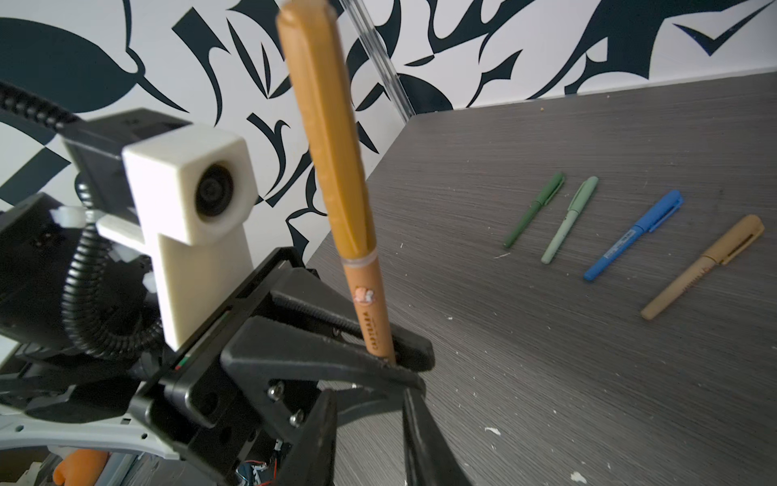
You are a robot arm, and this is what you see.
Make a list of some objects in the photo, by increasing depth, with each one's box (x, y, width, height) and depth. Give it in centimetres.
- tan pen: [277, 0, 118, 363], 5.4 cm
- blue pen: [584, 190, 100, 91], 31.2 cm
- light green pen: [541, 177, 58, 87], 37.4 cm
- dark green pen: [504, 172, 61, 76], 40.8 cm

